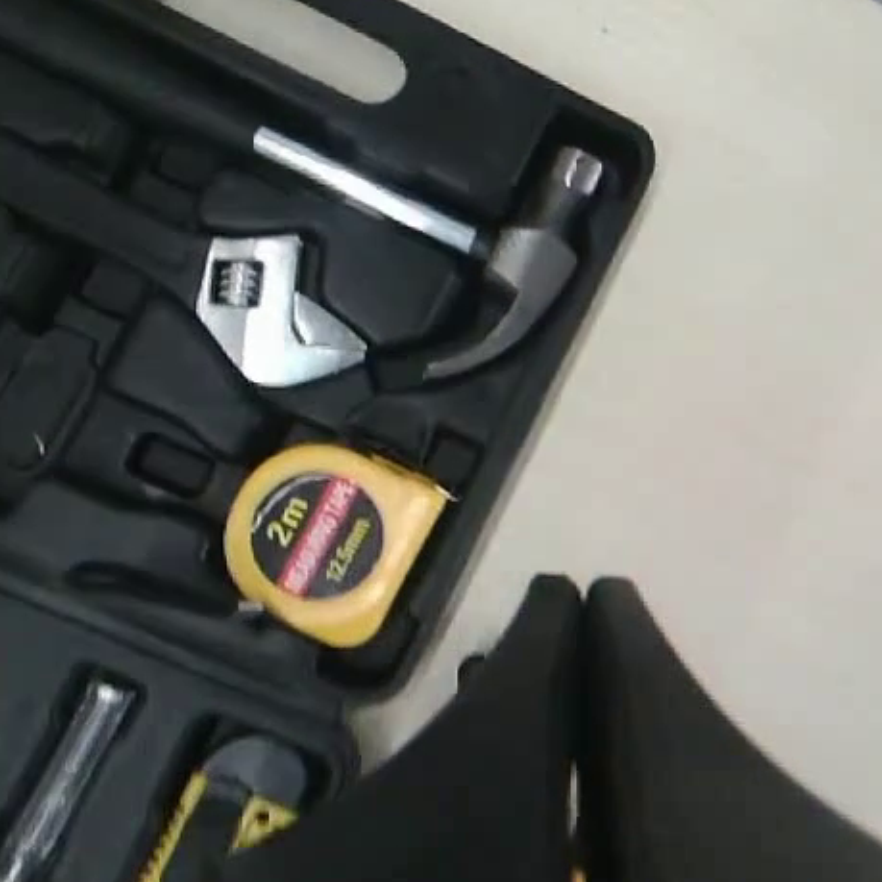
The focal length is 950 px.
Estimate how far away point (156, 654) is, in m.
0.28
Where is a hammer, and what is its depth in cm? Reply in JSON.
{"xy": [506, 254], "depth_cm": 30.5}
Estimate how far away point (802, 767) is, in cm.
32.9
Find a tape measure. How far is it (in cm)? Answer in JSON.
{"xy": [312, 540], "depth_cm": 28.1}
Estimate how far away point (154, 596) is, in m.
0.28
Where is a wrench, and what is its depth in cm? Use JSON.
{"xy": [262, 312], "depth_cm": 29.2}
